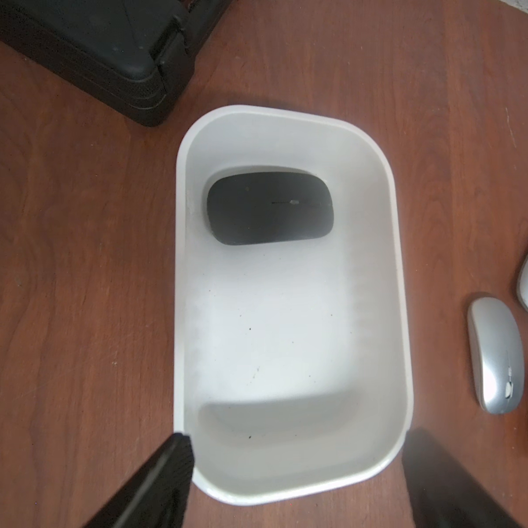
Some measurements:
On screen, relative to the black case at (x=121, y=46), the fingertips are lower.
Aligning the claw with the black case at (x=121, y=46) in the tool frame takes 0.117m left and 0.124m up.
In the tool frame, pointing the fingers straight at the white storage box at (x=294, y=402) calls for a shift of 0.006m left and 0.119m down.
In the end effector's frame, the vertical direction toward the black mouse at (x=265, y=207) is up.
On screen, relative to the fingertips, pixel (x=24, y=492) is lower.
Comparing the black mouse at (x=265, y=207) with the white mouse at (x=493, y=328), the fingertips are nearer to the black mouse.
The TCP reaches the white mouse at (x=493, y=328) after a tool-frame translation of 0.200m right, 0.100m down and 0.186m forward.
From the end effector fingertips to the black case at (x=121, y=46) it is 0.241m.
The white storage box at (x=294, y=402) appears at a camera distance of 0.253m.
